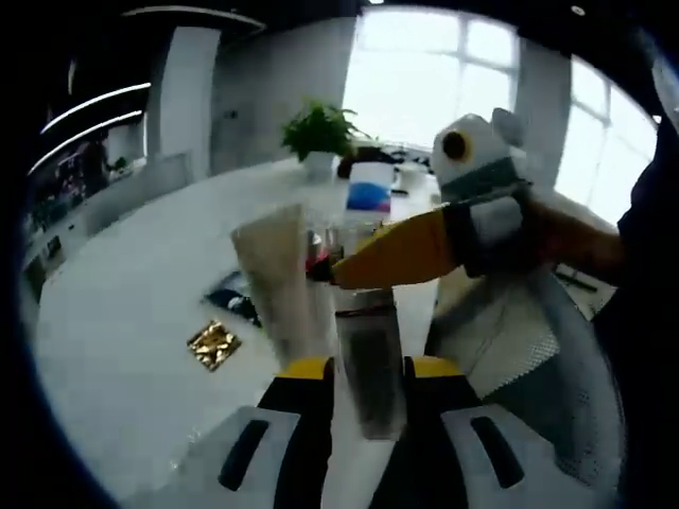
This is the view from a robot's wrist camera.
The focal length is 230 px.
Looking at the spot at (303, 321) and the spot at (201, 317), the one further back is the spot at (201, 317).
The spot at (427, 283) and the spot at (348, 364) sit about 31.6 cm from each other.
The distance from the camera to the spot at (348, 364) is 9.8 cm.
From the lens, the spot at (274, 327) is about 14.8 cm away.
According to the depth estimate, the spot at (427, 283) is 38.9 cm from the camera.
